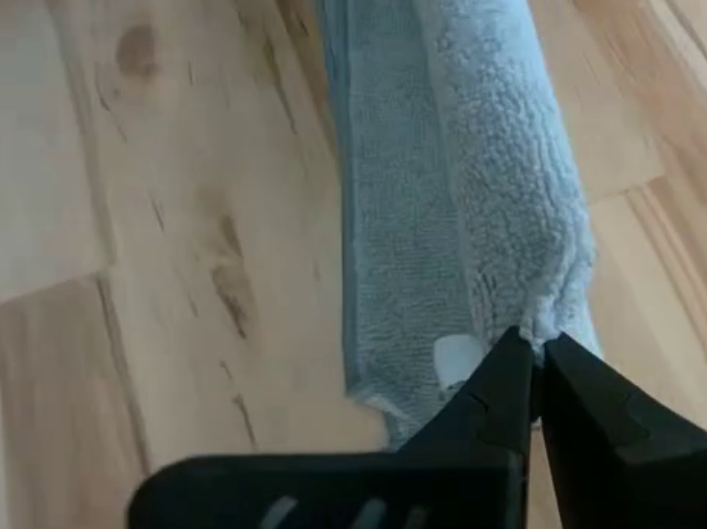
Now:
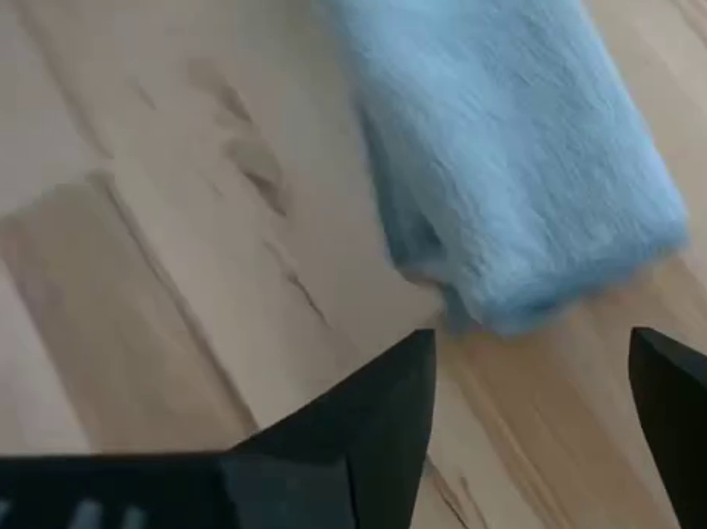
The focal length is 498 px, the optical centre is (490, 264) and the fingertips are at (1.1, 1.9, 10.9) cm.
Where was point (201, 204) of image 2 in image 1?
[177, 317]
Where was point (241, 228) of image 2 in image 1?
[205, 346]
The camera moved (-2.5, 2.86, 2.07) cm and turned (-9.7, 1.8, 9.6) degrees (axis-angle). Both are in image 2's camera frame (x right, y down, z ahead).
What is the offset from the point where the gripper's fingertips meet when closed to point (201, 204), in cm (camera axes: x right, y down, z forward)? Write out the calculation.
In image 1: (177, 317)
Lens distortion: small
With the camera's turn undone = (177, 317) rotated by (9.7, -1.8, -9.6) degrees = (165, 286)
Parallax in y = 286 - 204 = 82 px
Pixels from centre = 286 - 264 = 22 px
Depth = (focal length * move down - pixels from centre * move ahead) / parallax = (498 * 2.86 - 22 * 2.07) / 82 = (1424.28 - 45.54) / 82 = 1378.74 / 82 = 16.8 cm
Right of the camera = (x - centre x) * depth / focal length = (201 - 490) * 16.8 / 498 = -9.7 cm
Down from the camera = (y - centre y) * depth / focal length = (204 - 264) * 16.8 / 498 = -2.0 cm
Offset = (right, down, depth) - fingertips = (-9.7, -2.0, 16.8) - (1.1, 1.9, 10.9) = (-10.8, -3.9, 5.9) cm
Between the fingers? no
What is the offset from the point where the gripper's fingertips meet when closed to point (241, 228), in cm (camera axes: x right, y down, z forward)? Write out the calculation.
In image 1: (205, 346)
Lens distortion: small
With the camera's turn undone = (205, 346) rotated by (9.7, -1.8, -9.6) degrees = (201, 309)
Parallax in y = 309 - 228 = 81 px
Pixels from centre = 309 - 264 = 45 px
Depth = (focal length * move down - pixels from centre * move ahead) / parallax = (498 * 2.86 - 45 * 2.07) / 81 = (1424.28 - 93.15) / 81 = 1331.13 / 81 = 16.4 cm
Right of the camera = (x - centre x) * depth / focal length = (241 - 490) * 16.4 / 498 = -8.2 cm
Down from the camera = (y - centre y) * depth / focal length = (228 - 264) * 16.4 / 498 = -1.2 cm
Offset = (right, down, depth) - fingertips = (-8.2, -1.2, 16.4) - (1.1, 1.9, 10.9) = (-9.3, -3.1, 5.5) cm
Between the fingers? no
